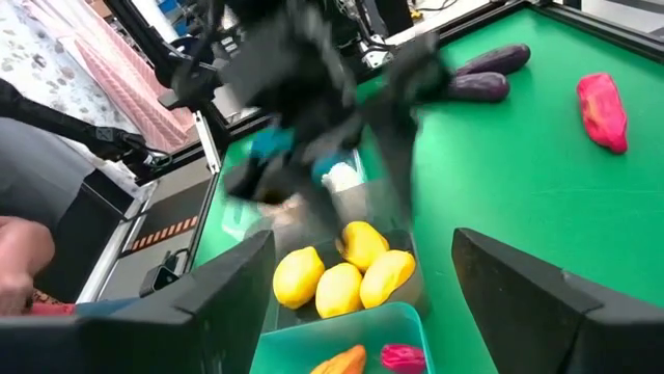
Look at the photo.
Expressed in the hand's own frame, the displacement to the teal bin near (296, 347) is 1.8 inches to the left, 8.2 inches down and 6.3 inches forward.
The red pepper near (605, 117) lies roughly 17.0 inches from the fingertips.
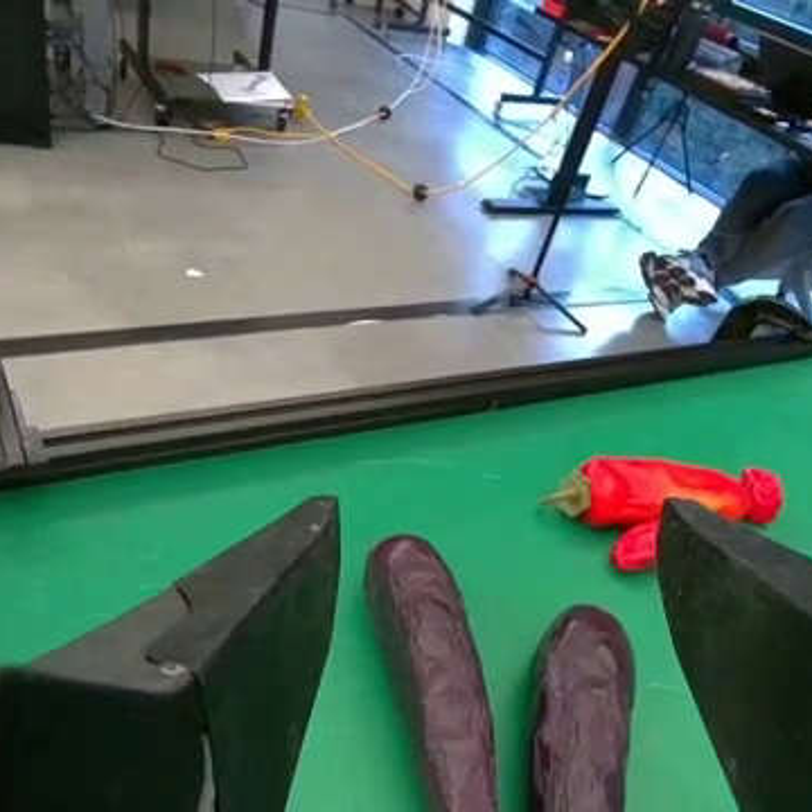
The pepper near (619, 488) lies roughly 12.1 inches from the fingertips.
